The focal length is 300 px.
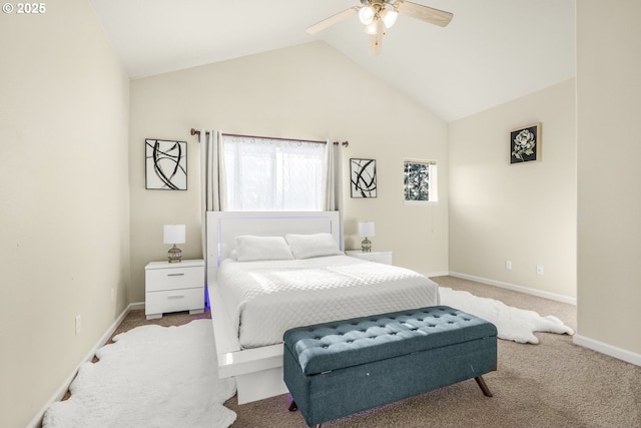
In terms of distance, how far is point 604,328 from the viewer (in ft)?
8.07

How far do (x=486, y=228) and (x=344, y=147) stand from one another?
2573mm

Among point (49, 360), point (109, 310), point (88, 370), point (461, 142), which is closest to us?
point (49, 360)

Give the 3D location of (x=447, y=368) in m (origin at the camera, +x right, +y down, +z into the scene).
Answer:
(0.73, 0.89, 1.75)

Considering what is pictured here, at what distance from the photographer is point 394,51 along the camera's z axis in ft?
14.0

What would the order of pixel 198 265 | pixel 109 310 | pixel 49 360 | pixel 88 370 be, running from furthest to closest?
pixel 198 265 → pixel 109 310 → pixel 88 370 → pixel 49 360

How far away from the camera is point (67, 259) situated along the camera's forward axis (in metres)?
2.01

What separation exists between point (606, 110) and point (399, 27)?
244 centimetres

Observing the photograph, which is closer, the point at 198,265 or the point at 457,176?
the point at 198,265

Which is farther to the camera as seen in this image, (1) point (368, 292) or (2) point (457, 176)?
(2) point (457, 176)

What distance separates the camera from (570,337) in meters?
2.77

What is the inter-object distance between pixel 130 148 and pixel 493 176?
5.03 m

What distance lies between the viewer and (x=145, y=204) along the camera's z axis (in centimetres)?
369

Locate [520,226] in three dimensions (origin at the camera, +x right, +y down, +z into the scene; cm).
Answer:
(283, 17, 429)

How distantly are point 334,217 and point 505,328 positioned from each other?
2399 mm

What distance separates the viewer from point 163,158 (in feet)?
12.2

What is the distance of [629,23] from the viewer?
2.29 meters

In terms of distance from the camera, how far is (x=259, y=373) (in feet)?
5.98

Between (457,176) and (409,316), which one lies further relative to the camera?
(457,176)

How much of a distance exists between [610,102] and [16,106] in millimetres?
3914

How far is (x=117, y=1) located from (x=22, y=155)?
166 centimetres

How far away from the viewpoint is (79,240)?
2.20 meters

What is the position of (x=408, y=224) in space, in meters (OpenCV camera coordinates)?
(1.48, 0.17, 5.13)
